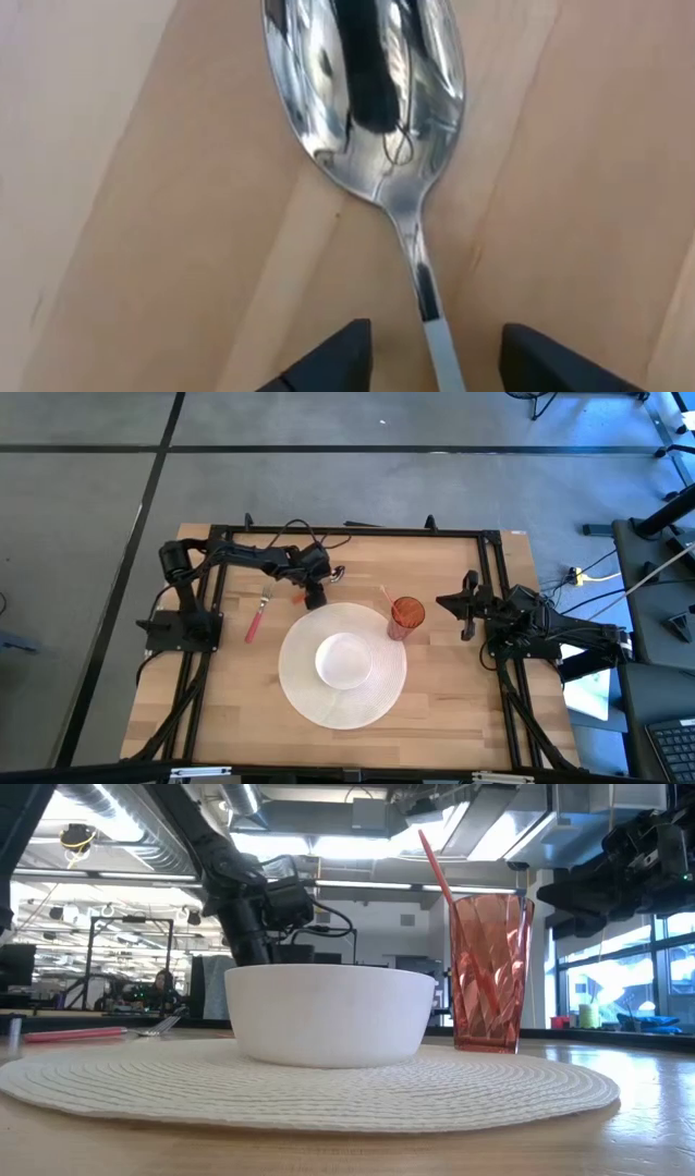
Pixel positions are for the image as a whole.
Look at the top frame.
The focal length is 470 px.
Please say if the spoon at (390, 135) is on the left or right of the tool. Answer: left
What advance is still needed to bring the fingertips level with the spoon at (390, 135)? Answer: 13 millimetres
